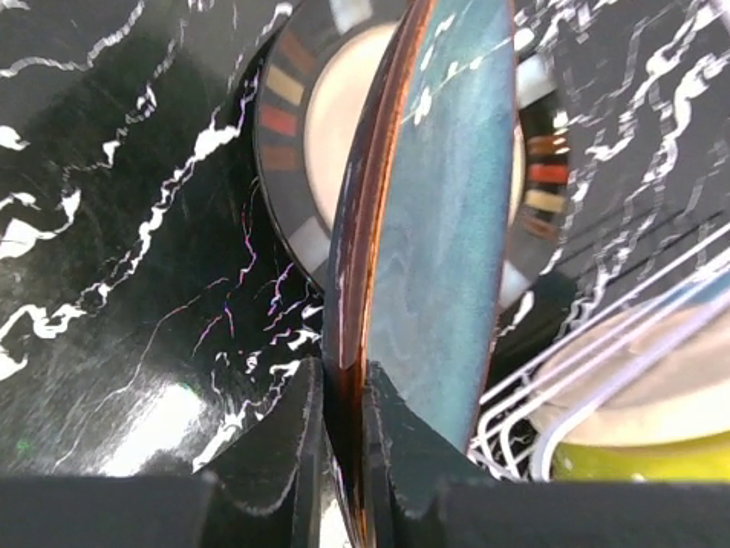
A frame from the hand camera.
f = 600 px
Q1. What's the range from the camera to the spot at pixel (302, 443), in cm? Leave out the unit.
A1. 8.8

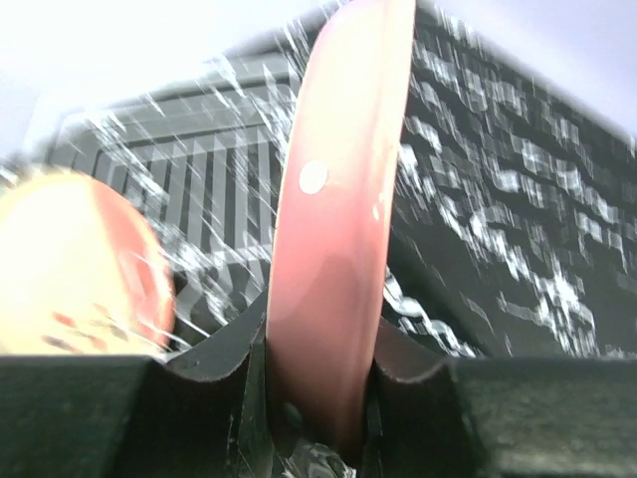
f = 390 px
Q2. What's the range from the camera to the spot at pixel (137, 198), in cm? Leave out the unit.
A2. 54.1

